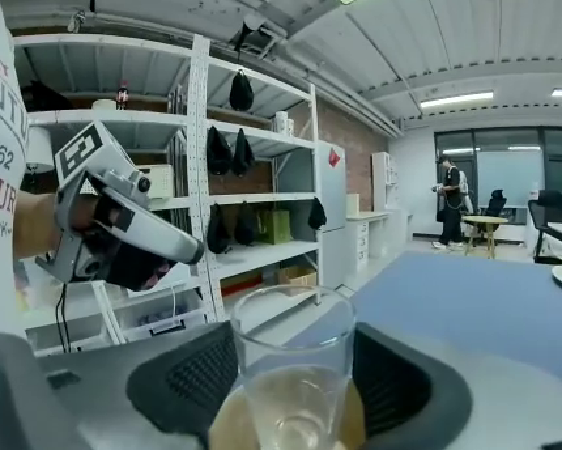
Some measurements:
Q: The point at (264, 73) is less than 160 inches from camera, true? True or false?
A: True
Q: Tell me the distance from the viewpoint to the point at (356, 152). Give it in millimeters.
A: 3242 millimeters
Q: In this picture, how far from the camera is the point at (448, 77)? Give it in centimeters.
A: 183.5 centimeters
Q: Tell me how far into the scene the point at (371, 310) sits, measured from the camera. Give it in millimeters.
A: 315 millimeters
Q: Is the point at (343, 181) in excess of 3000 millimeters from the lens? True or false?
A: False
